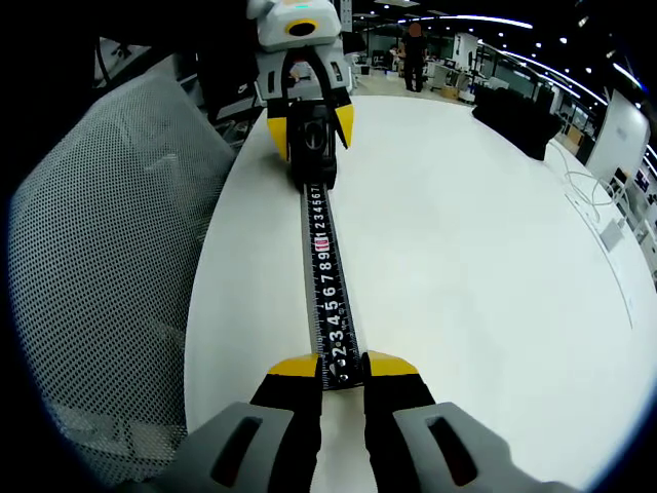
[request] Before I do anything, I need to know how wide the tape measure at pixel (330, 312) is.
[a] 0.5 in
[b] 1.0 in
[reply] b
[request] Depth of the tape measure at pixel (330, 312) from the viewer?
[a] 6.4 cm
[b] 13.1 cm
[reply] b
